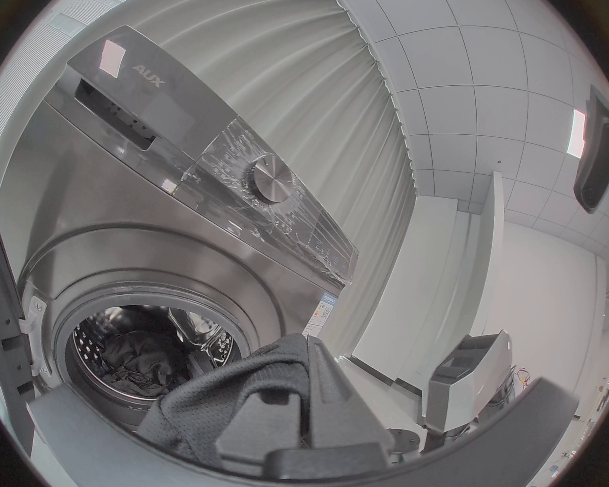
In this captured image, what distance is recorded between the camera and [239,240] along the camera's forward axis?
0.195 m

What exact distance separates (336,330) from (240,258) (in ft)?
5.529

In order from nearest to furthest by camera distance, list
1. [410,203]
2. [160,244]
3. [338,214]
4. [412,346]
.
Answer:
1. [160,244]
2. [338,214]
3. [412,346]
4. [410,203]

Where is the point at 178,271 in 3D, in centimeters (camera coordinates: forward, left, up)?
(16.3, 14.0, -3.1)

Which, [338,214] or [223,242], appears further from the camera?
[338,214]

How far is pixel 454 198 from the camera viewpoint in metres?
2.133

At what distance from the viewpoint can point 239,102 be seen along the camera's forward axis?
0.556 m

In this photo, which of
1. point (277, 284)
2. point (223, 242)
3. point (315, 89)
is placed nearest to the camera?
point (223, 242)

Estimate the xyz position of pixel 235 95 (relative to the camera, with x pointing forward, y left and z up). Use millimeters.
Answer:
(534, 275, 604)

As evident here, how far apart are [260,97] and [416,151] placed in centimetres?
218.1

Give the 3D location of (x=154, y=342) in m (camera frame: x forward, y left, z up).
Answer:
(0.281, 0.349, -0.231)

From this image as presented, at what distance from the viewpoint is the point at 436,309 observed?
1.834 metres

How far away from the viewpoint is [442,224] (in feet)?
7.144

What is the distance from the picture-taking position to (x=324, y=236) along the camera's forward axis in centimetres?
29.3

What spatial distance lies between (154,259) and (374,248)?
182.8 centimetres

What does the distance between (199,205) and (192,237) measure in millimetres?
36

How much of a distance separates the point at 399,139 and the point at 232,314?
2371mm

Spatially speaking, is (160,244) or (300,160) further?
(300,160)

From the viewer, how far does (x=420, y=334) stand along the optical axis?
5.971ft

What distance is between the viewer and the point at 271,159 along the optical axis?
19.0cm

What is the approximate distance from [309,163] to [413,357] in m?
2.518

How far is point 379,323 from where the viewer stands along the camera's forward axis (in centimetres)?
213.1
